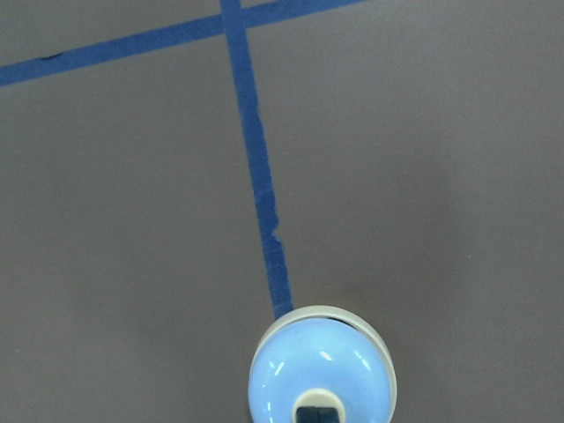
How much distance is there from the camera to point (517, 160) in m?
0.184

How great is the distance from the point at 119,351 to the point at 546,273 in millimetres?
207

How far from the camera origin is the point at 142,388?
0.669 feet

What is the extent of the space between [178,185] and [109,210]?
0.125 feet

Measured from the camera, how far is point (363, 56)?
0.630 ft

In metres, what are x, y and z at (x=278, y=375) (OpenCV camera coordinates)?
(-0.001, 0.066, 0.161)

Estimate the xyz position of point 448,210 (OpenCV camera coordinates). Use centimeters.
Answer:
(7.7, 0.0, 18.8)

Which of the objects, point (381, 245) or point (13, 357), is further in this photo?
point (13, 357)

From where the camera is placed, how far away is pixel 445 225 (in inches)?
7.40

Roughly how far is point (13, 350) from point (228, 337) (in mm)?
116

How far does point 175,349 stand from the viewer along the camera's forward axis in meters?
0.202

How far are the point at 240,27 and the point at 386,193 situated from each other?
0.106 meters

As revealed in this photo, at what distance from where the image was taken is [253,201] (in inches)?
7.78

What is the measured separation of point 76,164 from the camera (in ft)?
0.680

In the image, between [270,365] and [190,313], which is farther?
[190,313]

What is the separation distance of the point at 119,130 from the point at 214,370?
129 mm

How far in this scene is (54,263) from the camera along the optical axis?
209 millimetres

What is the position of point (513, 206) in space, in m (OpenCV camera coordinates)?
(0.105, -0.002, 0.185)

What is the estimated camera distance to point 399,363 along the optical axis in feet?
0.622

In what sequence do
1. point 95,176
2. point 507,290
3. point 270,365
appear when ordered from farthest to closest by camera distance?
point 95,176 > point 507,290 > point 270,365

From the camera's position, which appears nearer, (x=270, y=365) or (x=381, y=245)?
(x=270, y=365)

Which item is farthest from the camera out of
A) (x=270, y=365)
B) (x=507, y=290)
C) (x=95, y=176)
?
(x=95, y=176)

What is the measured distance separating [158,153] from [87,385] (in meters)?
0.124
